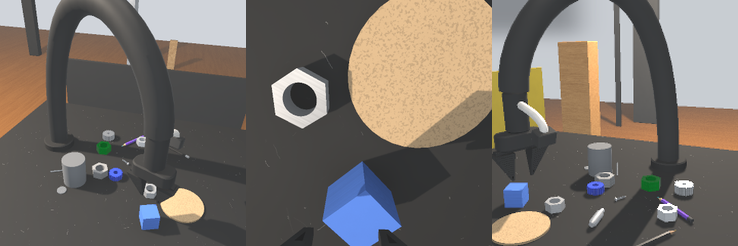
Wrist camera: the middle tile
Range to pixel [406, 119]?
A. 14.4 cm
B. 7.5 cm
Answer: A.
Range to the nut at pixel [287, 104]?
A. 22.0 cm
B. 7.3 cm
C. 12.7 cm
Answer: C.
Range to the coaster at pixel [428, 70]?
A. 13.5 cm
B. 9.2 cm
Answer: A.
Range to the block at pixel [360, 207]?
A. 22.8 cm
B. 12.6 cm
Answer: B.
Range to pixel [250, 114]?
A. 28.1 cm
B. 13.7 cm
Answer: B.
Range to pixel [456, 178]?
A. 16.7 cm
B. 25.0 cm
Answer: A.
